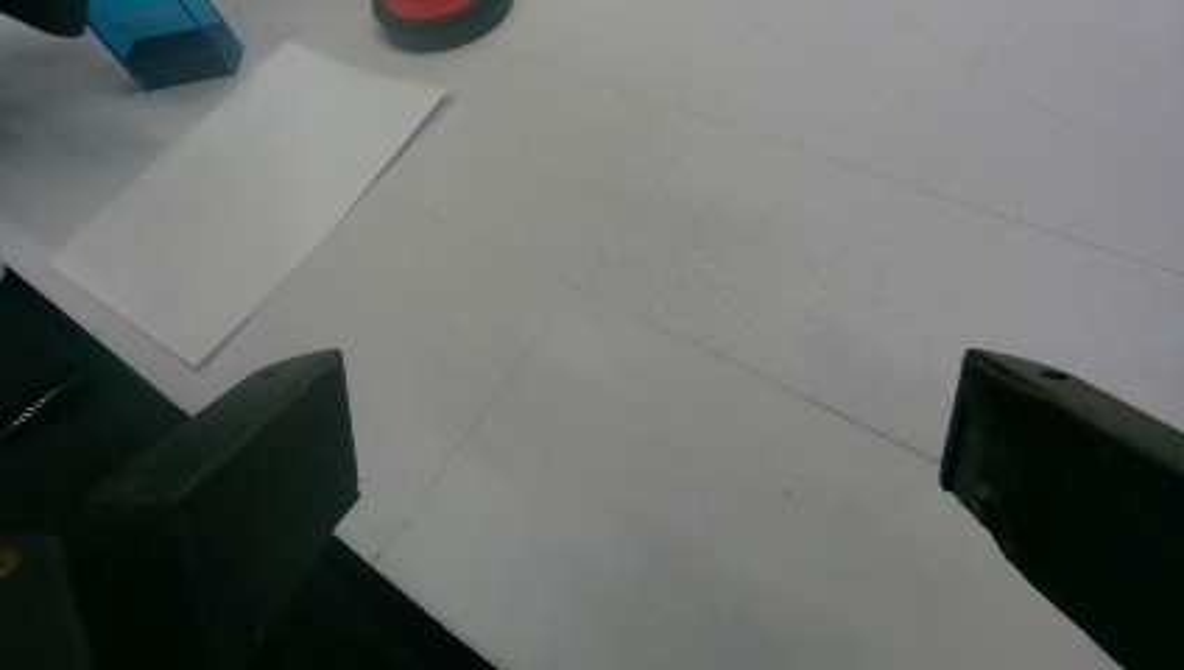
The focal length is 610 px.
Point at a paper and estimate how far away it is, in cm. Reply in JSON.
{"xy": [182, 255], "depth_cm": 24.5}
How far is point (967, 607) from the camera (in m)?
0.149
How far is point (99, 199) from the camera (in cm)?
26.8
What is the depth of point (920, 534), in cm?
15.8
